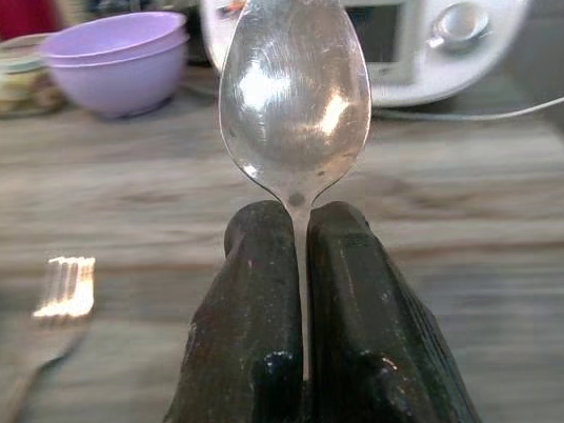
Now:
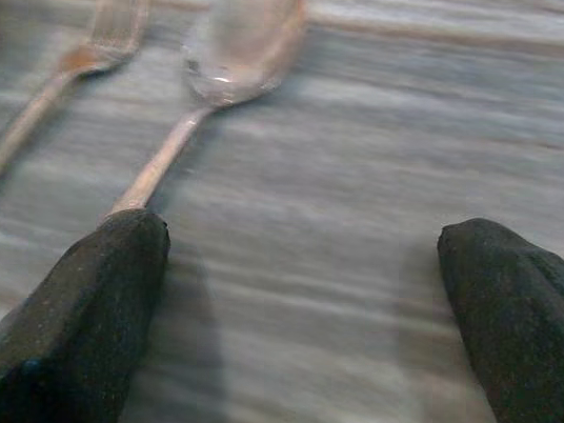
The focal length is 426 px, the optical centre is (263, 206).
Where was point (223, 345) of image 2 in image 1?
out of view
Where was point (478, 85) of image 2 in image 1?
hidden
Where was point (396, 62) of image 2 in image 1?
hidden
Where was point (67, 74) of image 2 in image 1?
[25, 369]
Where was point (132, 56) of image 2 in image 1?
[81, 335]
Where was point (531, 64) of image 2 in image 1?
hidden
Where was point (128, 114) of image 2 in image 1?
[85, 398]
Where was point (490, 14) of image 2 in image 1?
hidden
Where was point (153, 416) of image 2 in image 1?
out of view
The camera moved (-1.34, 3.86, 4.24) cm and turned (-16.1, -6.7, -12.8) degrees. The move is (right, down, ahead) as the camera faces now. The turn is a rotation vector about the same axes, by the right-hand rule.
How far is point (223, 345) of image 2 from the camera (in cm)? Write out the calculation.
In image 1: out of view, so can't triangulate
Estimated depth ≈ 8.6 cm
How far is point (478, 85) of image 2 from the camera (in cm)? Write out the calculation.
In image 1: hidden, so can't triangulate
Estimated depth ≈ 13.5 cm
